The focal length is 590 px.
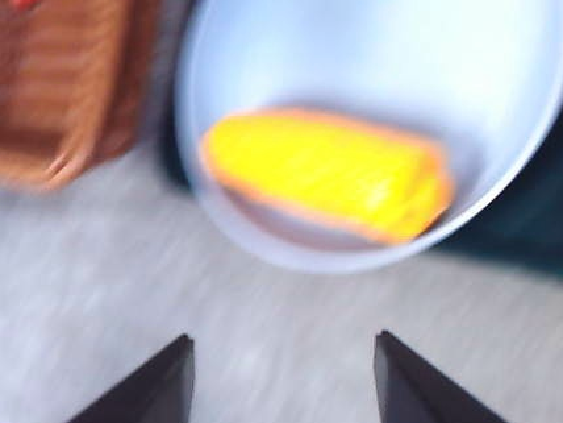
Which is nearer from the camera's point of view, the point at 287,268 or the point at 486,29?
the point at 486,29

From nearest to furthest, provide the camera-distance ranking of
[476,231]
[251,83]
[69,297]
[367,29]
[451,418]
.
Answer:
[451,418]
[476,231]
[367,29]
[251,83]
[69,297]

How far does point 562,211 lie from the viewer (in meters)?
0.241

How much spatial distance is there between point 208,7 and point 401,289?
0.613 feet

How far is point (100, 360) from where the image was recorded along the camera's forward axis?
14.91 inches

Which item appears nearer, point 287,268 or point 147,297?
point 287,268

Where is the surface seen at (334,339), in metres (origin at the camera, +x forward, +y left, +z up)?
(0.293, -0.026, -0.063)

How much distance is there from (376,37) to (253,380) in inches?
7.41

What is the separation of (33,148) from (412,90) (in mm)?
270

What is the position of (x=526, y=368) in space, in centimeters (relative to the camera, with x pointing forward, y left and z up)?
(24.4, -10.0, -6.4)

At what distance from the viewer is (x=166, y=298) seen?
1.168ft

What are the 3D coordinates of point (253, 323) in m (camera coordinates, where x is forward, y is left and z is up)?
(0.320, 0.015, -0.060)

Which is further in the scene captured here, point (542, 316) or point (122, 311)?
point (122, 311)

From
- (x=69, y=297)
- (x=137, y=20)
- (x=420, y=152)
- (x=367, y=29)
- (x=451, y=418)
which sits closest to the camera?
(x=451, y=418)

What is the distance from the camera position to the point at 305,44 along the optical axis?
321 millimetres

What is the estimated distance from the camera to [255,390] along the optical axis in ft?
1.027

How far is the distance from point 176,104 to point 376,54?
137 millimetres

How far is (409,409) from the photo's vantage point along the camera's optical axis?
0.095 meters

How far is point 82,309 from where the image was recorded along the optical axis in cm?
39.5

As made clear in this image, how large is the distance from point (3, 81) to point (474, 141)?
14.52 inches

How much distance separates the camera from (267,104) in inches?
12.97

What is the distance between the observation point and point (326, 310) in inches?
11.71

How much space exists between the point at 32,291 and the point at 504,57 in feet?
1.132
